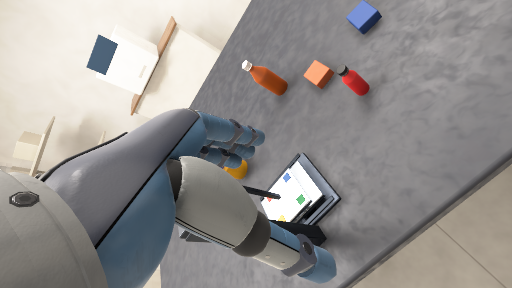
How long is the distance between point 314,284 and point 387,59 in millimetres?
574

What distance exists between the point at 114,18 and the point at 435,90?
11.327 feet

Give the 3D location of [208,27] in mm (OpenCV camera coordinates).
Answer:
(-669, -1640, 3242)

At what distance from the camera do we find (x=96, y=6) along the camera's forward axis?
105.95 inches

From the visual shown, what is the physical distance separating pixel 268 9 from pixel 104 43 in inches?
74.05

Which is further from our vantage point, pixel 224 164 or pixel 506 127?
pixel 506 127

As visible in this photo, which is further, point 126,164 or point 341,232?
point 341,232

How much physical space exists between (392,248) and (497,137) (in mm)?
262

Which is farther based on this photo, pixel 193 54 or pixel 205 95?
pixel 193 54

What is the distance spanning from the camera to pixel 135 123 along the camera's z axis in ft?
12.105

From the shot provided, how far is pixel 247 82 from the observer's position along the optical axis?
3.503 feet

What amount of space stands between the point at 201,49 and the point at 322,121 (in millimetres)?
2397

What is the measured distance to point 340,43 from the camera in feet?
2.318

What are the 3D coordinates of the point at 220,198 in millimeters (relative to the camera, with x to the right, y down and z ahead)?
(-12, 19, 80)

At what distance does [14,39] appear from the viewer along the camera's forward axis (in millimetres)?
2610

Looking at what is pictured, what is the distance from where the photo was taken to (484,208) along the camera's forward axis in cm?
91.9

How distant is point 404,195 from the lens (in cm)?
45.8

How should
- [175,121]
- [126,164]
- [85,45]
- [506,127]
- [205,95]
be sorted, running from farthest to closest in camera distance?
[85,45]
[205,95]
[506,127]
[175,121]
[126,164]

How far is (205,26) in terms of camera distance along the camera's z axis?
322.1 centimetres

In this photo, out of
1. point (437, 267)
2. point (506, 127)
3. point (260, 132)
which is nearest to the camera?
point (260, 132)

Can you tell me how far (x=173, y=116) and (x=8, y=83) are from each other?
4.115 metres

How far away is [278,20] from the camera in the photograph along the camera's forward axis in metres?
1.024

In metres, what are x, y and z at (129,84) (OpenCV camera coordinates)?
(-1.374, -0.646, 2.501)
